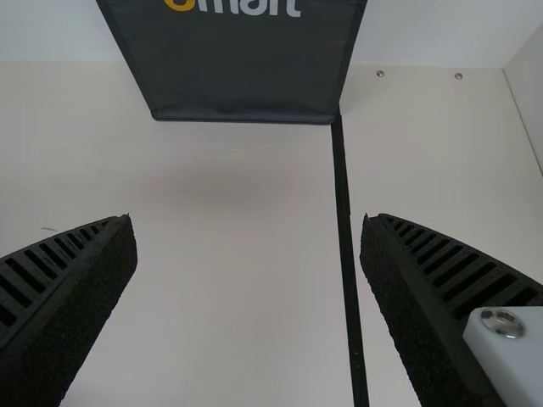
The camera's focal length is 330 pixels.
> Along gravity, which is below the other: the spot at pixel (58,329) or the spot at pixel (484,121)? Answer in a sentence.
It's the spot at pixel (484,121).
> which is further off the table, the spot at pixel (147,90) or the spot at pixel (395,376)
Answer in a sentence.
It's the spot at pixel (147,90).
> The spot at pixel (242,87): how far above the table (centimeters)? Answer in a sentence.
Its height is 7.0 centimetres.
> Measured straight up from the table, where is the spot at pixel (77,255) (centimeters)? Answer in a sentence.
Its height is 35.0 centimetres.
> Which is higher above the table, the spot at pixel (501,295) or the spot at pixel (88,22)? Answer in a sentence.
It's the spot at pixel (501,295).
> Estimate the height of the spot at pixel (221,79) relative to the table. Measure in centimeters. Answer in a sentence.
Its height is 8.5 centimetres.
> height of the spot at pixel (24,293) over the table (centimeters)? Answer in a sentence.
Its height is 36.2 centimetres.
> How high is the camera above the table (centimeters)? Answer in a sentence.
The camera is at 43.8 centimetres.
